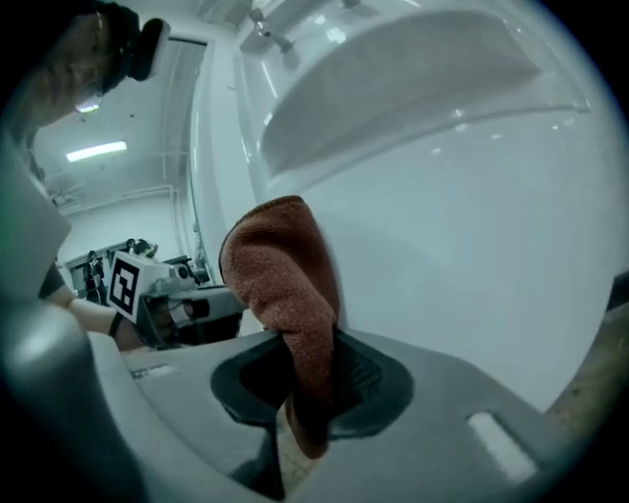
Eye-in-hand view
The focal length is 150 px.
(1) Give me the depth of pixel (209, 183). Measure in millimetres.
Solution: approximately 458 millimetres
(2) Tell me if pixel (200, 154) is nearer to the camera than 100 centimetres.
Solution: yes
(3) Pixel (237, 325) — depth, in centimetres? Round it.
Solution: approximately 17 centimetres
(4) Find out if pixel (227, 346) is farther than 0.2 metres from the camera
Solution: no
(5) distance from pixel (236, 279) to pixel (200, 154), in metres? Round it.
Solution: approximately 0.69 metres
